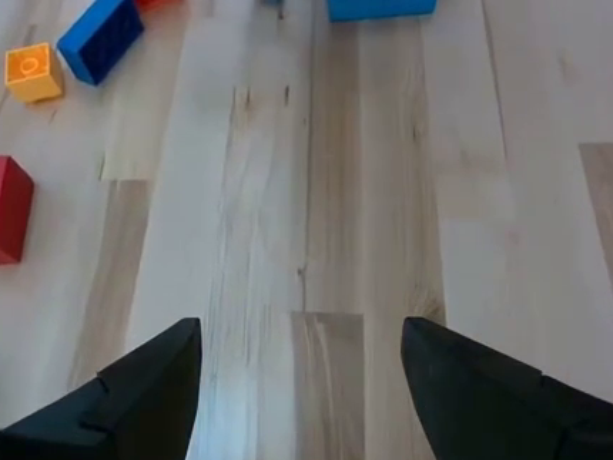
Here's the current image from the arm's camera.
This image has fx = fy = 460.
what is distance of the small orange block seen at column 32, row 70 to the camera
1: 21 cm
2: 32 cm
2
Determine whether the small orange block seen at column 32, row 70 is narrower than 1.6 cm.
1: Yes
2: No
2
